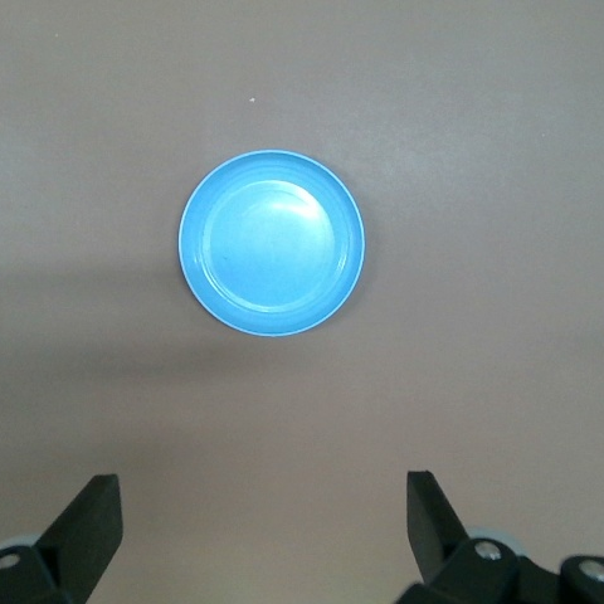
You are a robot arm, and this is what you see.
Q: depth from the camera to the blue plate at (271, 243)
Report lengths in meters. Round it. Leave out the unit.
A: 0.53
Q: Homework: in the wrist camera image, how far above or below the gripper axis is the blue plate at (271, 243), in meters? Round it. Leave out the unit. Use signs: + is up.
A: 0.08
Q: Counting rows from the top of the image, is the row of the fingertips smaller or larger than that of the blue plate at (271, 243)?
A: larger
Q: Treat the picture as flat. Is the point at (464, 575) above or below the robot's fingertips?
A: below
